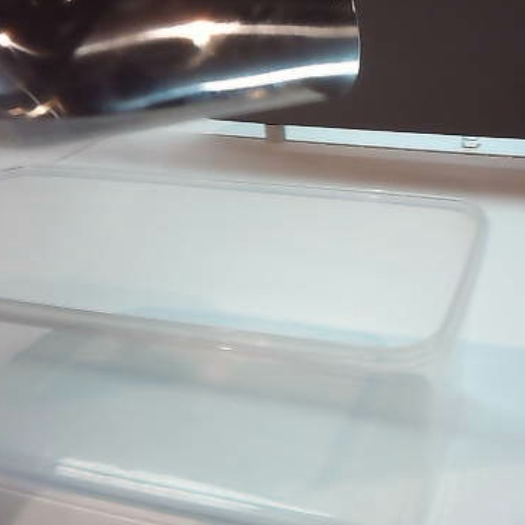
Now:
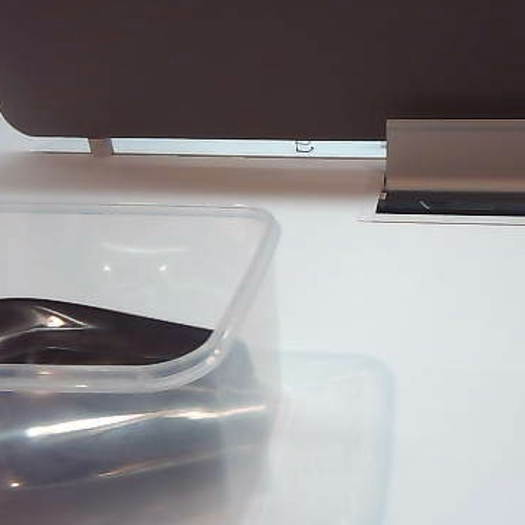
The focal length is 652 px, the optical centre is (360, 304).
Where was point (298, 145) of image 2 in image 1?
[465, 141]
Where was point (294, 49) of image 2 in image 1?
[477, 44]
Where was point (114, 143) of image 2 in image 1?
[287, 130]
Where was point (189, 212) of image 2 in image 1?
[394, 201]
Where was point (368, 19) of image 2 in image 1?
out of view
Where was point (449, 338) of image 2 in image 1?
out of view
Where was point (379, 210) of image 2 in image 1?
out of view
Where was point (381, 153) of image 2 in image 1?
out of view
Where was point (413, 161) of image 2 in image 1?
out of view
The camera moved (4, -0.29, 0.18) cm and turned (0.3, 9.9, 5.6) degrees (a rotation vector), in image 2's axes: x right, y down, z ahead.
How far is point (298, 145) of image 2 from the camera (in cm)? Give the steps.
In image 1: (465, 141)
Lens distortion: small
Without the rotation = (465, 141) rotated by (-0.3, -9.9, -5.6) degrees = (336, 142)
Shift in x = 336 - 298 = 38 px
Pixels from centre = 336 - 360 = -24 px
Depth = (focal length * move right - pixels from centre * move ahead) / shift = (652 * 4 - (-24) * 0.18) / 38 = (2608 - (-4.32)) / 38 = 2612.32 / 38 = 68.7 cm
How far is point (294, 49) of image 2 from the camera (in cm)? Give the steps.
In image 1: (477, 44)
Lens distortion: small
Without the rotation = (477, 44) rotated by (-0.3, -9.9, -5.6) degrees = (338, 47)
Shift in x = 338 - 294 = 44 px
Pixels from centre = 338 - 360 = -22 px
Depth = (focal length * move right - pixels from centre * move ahead) / shift = (652 * 4 - (-22) * 0.18) / 44 = (2608 - (-3.96)) / 44 = 2611.96 / 44 = 59.4 cm
